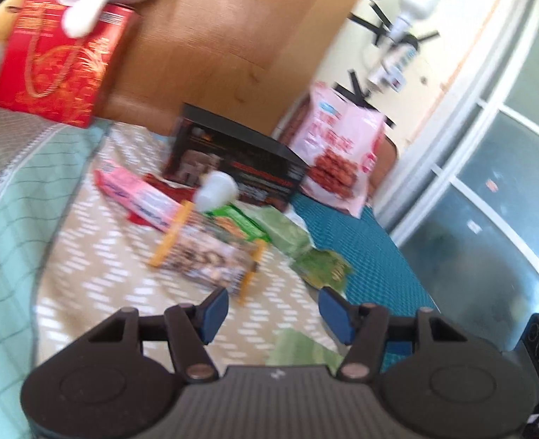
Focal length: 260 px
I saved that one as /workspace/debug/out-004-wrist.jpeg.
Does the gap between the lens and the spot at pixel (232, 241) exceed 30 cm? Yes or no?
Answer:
no
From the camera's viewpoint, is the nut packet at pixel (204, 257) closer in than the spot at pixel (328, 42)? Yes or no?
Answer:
yes
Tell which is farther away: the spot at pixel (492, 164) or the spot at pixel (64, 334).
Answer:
The farther one is the spot at pixel (492, 164).
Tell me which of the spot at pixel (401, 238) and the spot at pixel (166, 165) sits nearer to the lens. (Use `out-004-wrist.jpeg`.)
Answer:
The closer one is the spot at pixel (166, 165).
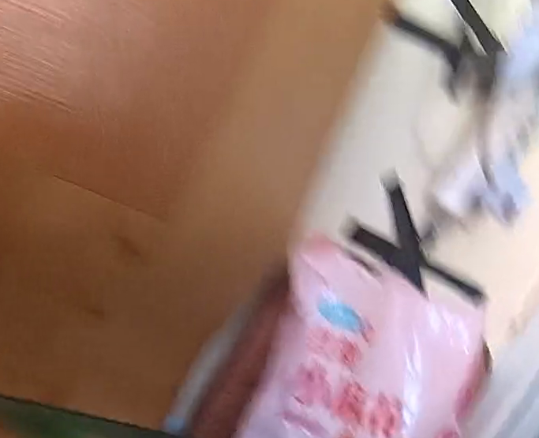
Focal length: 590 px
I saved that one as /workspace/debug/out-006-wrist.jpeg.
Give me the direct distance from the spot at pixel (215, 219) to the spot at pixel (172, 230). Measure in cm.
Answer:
Straight line: 3.0 cm.
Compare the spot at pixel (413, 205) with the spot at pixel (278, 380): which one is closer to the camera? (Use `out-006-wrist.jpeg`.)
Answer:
The spot at pixel (278, 380) is in front.
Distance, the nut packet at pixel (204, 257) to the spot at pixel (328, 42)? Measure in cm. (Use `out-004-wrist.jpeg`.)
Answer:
approx 48.6 cm
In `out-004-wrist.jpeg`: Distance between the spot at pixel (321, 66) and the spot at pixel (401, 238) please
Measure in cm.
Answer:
50.2 cm
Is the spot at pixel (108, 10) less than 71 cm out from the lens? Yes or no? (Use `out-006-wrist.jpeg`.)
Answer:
yes
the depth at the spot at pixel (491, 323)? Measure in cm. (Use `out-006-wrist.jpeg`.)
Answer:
Estimated at 64.8 cm.
